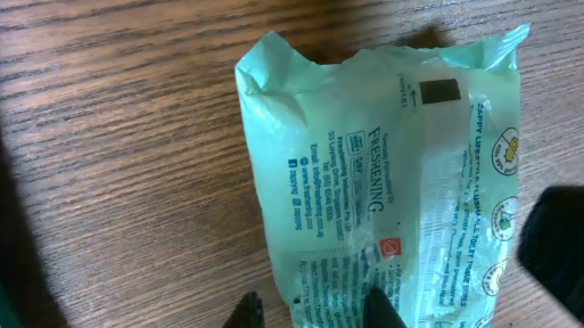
wrist image vertical delta from the tool axis to the green package at (383, 134)	up: 47 mm
the green package at (383, 134) side relative to gripper (left/right)	right
